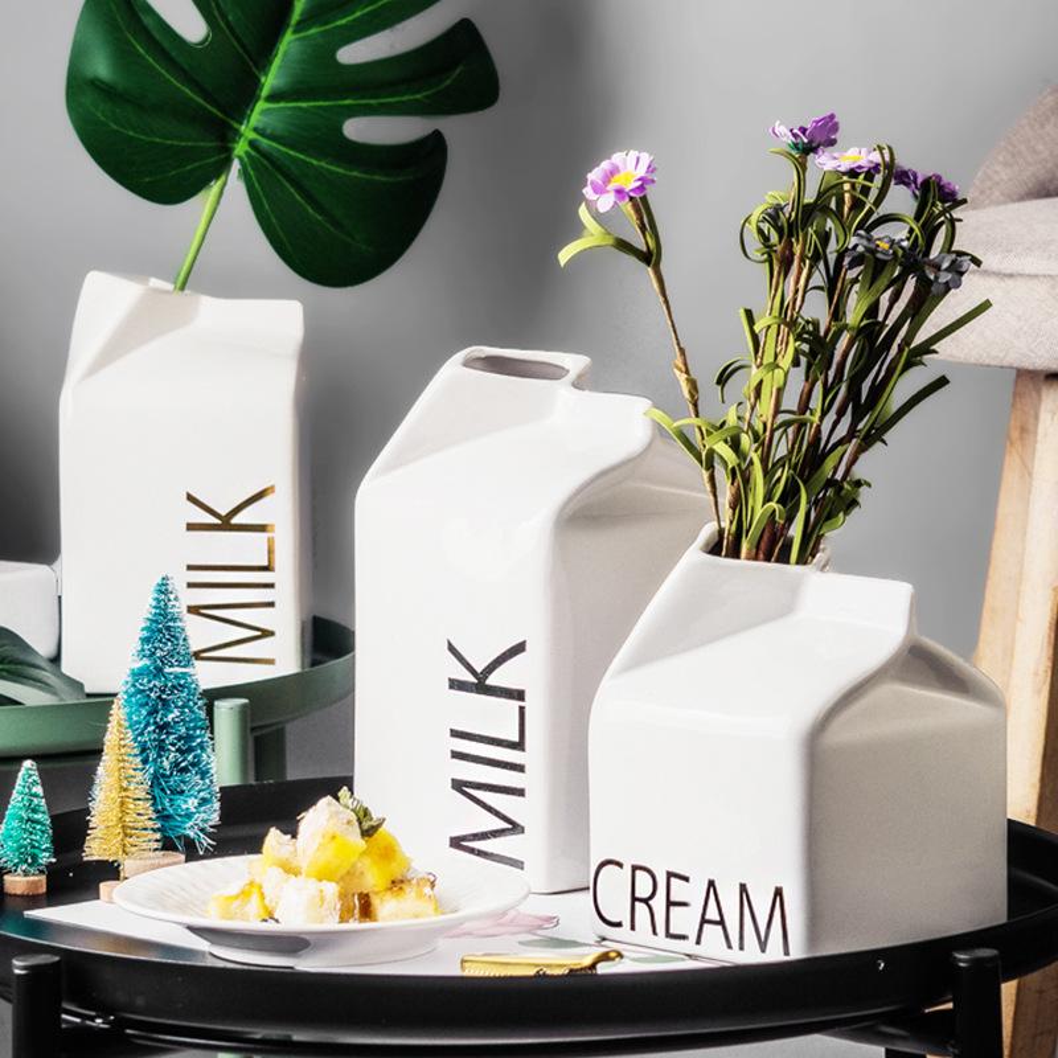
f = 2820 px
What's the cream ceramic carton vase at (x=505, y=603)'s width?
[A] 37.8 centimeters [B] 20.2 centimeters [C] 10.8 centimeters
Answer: C
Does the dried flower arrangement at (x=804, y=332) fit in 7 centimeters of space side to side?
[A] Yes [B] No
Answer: B
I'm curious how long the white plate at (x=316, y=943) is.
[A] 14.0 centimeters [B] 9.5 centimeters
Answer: A
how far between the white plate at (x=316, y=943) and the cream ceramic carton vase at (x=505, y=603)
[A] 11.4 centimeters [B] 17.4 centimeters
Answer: B
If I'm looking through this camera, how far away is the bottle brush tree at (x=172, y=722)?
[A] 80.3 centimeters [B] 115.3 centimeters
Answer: B
